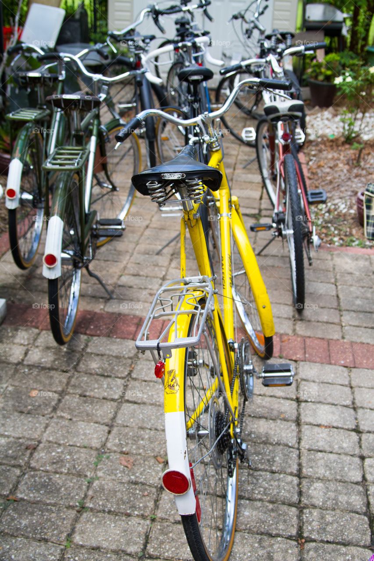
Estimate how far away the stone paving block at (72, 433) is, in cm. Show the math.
Opposite edges: (47, 429), (106, 437)
True span ~ 32.1 cm
Span in the image = sqrt((106 - 47)**2 + (437 - 429)**2) = 60 px
Focal length ~ 570 px
Distance from the camera = focal length * true span / span in the image = 570 * 32.1 / 60 = 304.9 cm
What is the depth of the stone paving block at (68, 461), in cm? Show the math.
Opposite edges: (33, 454), (93, 463)
True span ~ 31.3 cm
Span in the image = sqrt((93 - 33)**2 + (463 - 454)**2) = 61 px
Distance from the camera = focal length * true span / span in the image = 570 * 31.3 / 61 = 292.5 cm
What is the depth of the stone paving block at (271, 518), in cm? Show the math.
Opposite edges: (238, 514), (297, 521)
True span ~ 27.3 cm
Span in the image = sqrt((297 - 238)**2 + (521 - 514)**2) = 59 px
Distance from the camera = focal length * true span / span in the image = 570 * 27.3 / 59 = 263.7 cm
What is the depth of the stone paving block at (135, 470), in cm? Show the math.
Opposite edges: (98, 465), (162, 473)
True span ~ 32.3 cm
Span in the image = sqrt((162 - 98)**2 + (473 - 465)**2) = 64 px
Distance from the camera = focal length * true span / span in the image = 570 * 32.3 / 64 = 287.7 cm
